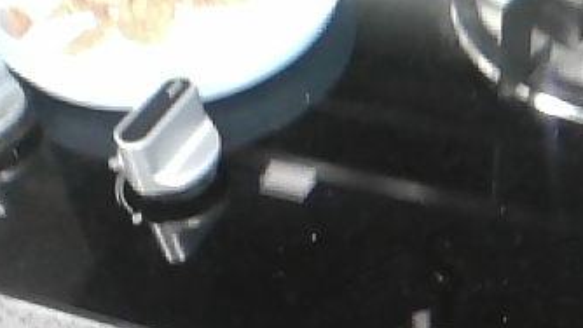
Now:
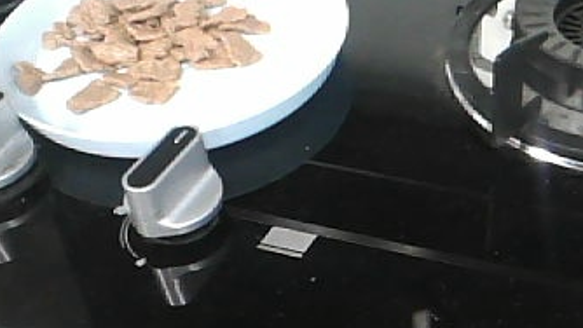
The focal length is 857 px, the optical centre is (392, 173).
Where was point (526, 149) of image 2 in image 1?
[535, 97]
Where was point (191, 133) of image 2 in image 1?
[185, 86]
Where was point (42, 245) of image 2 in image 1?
[36, 198]
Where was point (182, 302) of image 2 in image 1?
[181, 259]
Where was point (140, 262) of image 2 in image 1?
[136, 218]
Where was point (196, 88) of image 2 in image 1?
[191, 25]
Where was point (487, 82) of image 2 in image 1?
[495, 26]
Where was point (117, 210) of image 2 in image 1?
[112, 163]
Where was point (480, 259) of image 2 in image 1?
[486, 215]
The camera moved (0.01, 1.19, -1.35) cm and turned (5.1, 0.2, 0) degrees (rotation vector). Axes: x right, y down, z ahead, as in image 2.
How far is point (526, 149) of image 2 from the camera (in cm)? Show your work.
In image 1: (535, 97)
Lens distortion: small
With the camera's turn undone = (535, 97) rotated by (-5.1, -0.2, 0) degrees = (531, 174)
Disparity in y = 174 − 149 = 25 px
Pixels from centre = 174 − 173 = 1 px
Depth = (focal length × move down − pixels from centre × move ahead) / disparity = (857 × 1.19 − 1 × (-1.35)) / 25 = (1019.83 − (-1.35)) / 25 = 1021.18 / 25 = 40.8 cm
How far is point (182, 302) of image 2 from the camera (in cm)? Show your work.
In image 1: (181, 259)
Lens distortion: small
With the camera's turn undone = (181, 259) rotated by (-5.1, -0.2, 0) degrees = (175, 337)
Disparity in y = 337 − 302 = 35 px
Pixels from centre = 337 − 173 = 164 px
Depth = (focal length × move down − pixels from centre × move ahead) / disparity = (857 × 1.19 − 164 × (-1.35)) / 35 = (1019.83 − (-221.4)) / 35 = 1241.23 / 35 = 35.5 cm
